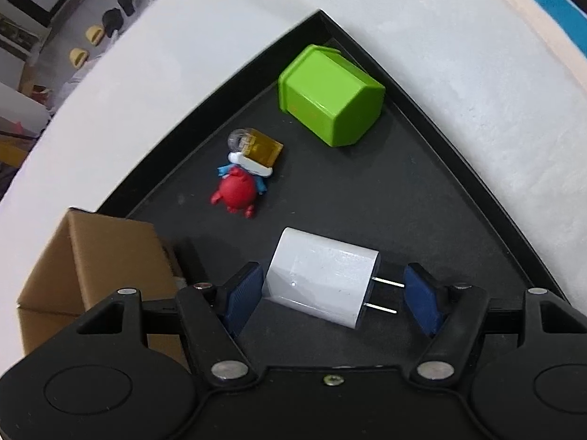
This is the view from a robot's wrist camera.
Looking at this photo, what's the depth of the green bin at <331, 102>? 19.9 cm.
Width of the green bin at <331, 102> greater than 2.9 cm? Yes.
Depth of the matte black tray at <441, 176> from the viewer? 20.4 cm.
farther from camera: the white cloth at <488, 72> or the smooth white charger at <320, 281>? The white cloth.
